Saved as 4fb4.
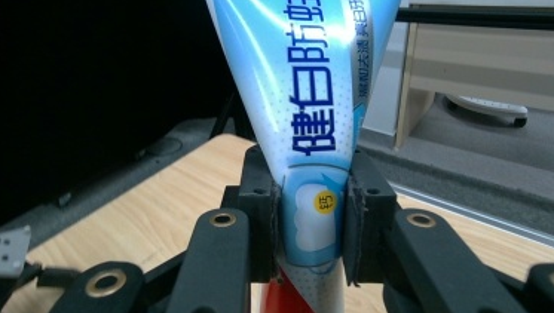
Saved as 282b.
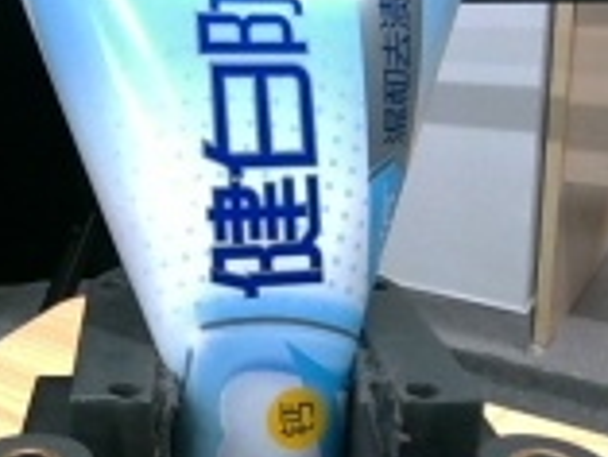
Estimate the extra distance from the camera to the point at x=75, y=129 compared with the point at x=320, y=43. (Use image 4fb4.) by 120.8 cm
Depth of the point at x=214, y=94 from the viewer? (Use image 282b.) Its depth is about 8.1 cm.
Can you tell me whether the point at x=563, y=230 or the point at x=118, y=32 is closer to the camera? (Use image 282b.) the point at x=118, y=32
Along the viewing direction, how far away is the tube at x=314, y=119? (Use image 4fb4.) The depth is 8.1 cm.
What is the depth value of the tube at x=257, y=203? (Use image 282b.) 8.2 cm or so.
